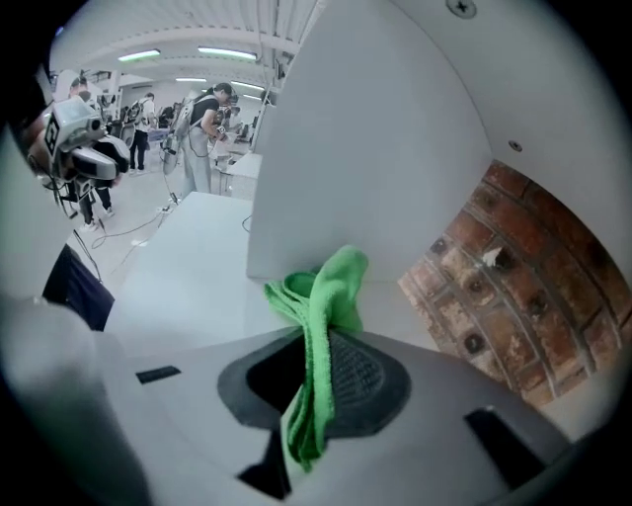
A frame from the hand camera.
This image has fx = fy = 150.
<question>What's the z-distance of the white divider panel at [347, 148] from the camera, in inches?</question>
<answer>It's 3.0 in away.</answer>
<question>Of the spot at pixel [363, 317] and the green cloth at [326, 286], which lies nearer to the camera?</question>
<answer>That would be the green cloth at [326, 286].</answer>
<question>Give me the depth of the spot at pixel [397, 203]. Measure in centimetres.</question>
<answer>Maybe 11.4 cm.</answer>
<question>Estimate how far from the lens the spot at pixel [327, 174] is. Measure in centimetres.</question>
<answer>Roughly 8.5 cm from the viewpoint.</answer>
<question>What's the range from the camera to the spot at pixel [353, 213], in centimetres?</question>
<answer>Close to 11.1 cm.</answer>
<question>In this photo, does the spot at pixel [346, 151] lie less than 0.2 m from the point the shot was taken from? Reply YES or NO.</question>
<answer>YES</answer>
